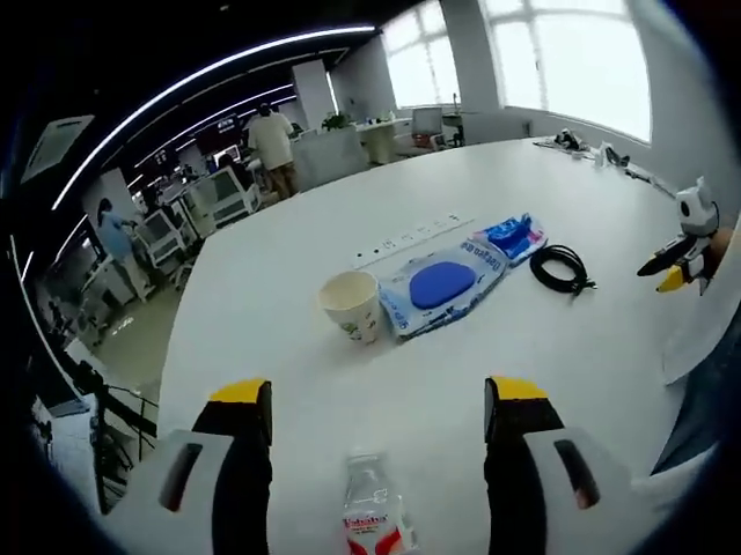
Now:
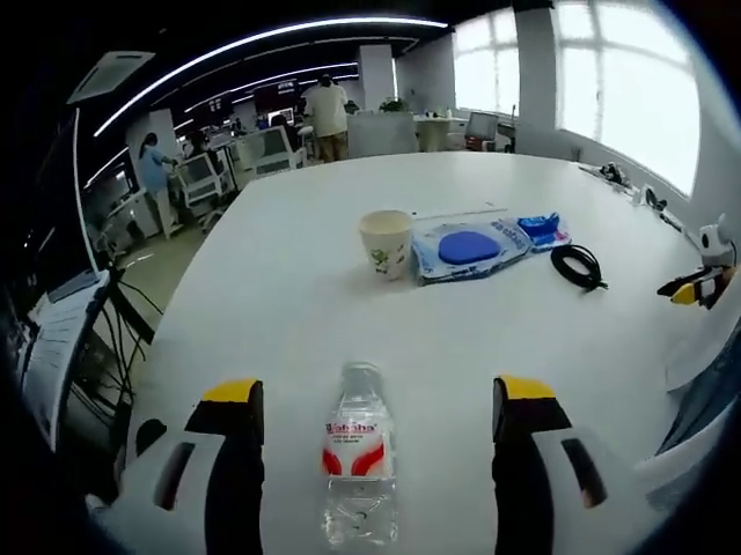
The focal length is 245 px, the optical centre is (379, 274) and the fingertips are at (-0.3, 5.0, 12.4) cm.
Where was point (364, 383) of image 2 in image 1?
[367, 477]
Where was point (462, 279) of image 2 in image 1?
[442, 325]
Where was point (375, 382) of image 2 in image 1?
[376, 468]
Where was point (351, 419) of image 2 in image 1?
[363, 510]
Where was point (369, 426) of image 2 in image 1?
[381, 517]
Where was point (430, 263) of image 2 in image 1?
[404, 315]
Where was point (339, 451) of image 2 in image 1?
[361, 540]
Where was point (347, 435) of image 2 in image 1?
[363, 527]
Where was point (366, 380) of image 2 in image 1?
[368, 475]
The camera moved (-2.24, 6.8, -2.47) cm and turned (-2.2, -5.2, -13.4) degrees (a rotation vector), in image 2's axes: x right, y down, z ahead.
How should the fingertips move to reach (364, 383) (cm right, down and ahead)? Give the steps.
Match in image 1: (367, 477)
Lens distortion: too large to triangulate
Estimated depth ≈ 18.3 cm
Right of the camera ≈ -1.2 cm
Down from the camera ≈ 8.7 cm
Offset = (right, down, depth) - fingertips = (-1.2, 8.7, 18.3) - (-0.3, 5.0, 12.4) = (-0.9, 3.7, 5.9) cm
If I closed now, would that point be between the fingertips? no
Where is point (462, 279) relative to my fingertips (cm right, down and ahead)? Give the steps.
Match in image 1: (442, 325)
Lens distortion: small
Without the rotation = (442, 325) rotated by (2.2, 5.2, 13.4) degrees = (453, 333)
Parallax in y = 333 - 279 = 54 px
Pixels from centre = 333 - 274 = 59 px
Depth = (focal length × move down - pixels from centre × move ahead) / parallax = (245 × 6.8 - 59 × (-2.47)) / 54 = (1666 - (-145.73)) / 54 = 1811.73 / 54 = 33.6 cm
Right of the camera ≈ 11.9 cm
Down from the camera ≈ 0.6 cm
Offset = (right, down, depth) - fingertips = (11.9, 0.6, 33.6) - (-0.3, 5.0, 12.4) = (12.2, -4.4, 21.2) cm
If I closed now, would that point be between the fingertips? no
